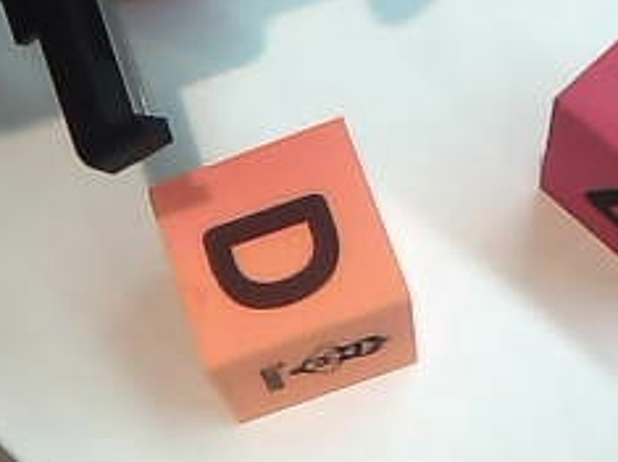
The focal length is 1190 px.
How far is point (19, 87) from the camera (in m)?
0.362
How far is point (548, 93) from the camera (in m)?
0.338
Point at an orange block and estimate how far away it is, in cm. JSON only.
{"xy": [287, 271], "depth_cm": 27.9}
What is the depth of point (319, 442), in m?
0.319
